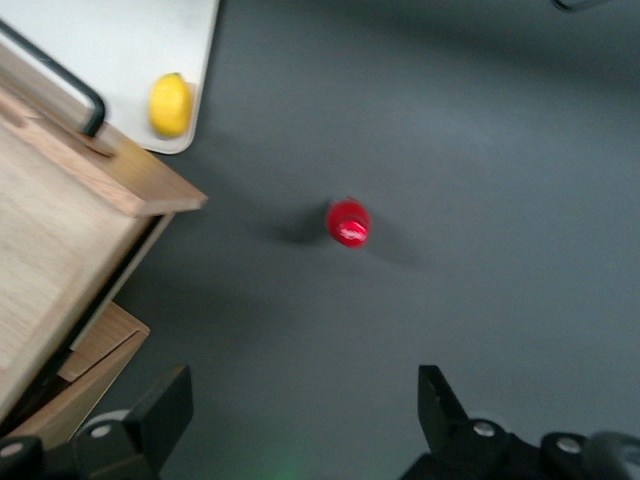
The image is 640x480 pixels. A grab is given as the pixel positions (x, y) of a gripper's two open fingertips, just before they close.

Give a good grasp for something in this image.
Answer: [[143, 104], [207, 109]]

